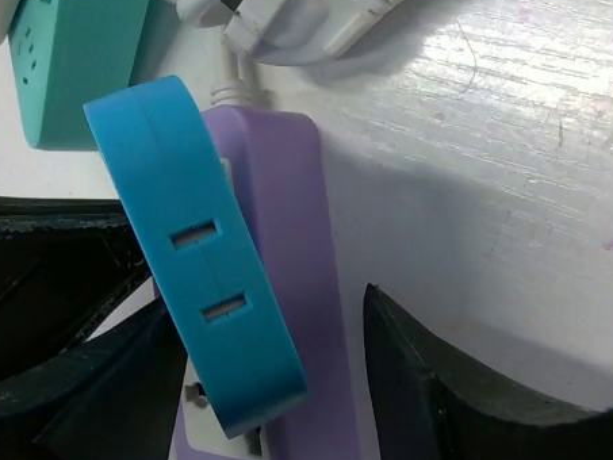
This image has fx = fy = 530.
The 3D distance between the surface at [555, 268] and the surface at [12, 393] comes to 11 centimetres.
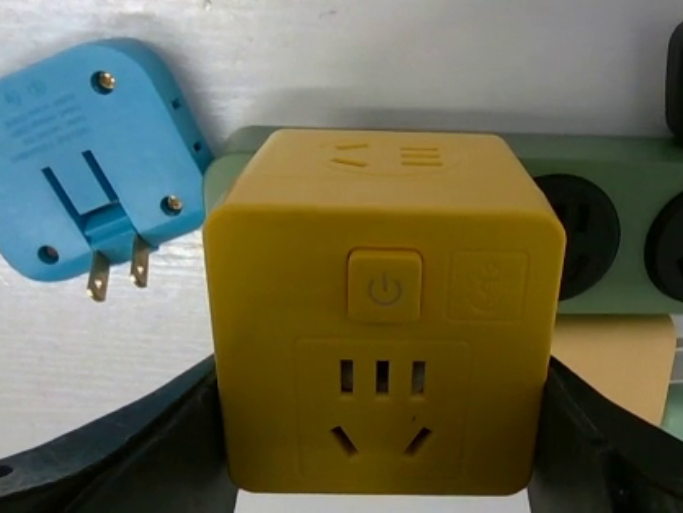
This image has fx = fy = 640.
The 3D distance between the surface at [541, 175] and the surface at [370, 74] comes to 6 centimetres.
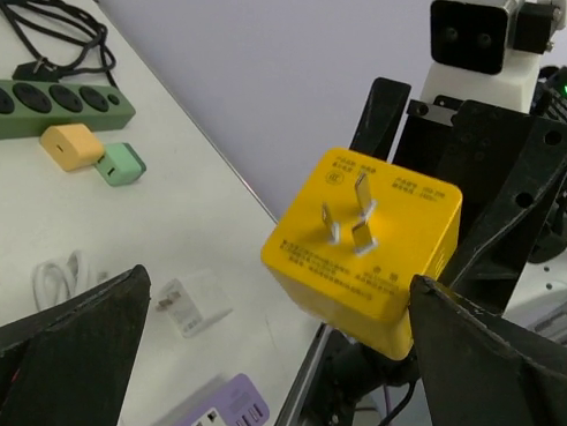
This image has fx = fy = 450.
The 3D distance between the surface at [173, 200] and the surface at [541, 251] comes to 41 centimetres.
